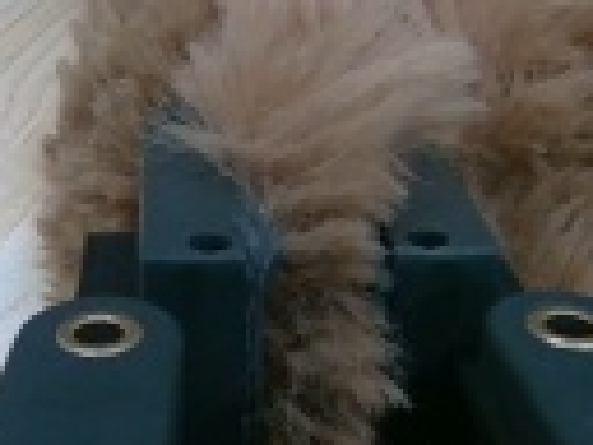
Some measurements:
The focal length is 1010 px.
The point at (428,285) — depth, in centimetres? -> Approx. 8.5 cm
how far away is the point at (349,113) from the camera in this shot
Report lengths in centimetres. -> Approx. 9.7 cm
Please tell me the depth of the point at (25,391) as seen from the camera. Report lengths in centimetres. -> Approx. 6.9 cm
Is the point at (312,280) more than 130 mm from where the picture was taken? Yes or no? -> No
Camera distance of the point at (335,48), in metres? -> Approx. 0.101 m
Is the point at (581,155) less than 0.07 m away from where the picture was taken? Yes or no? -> No
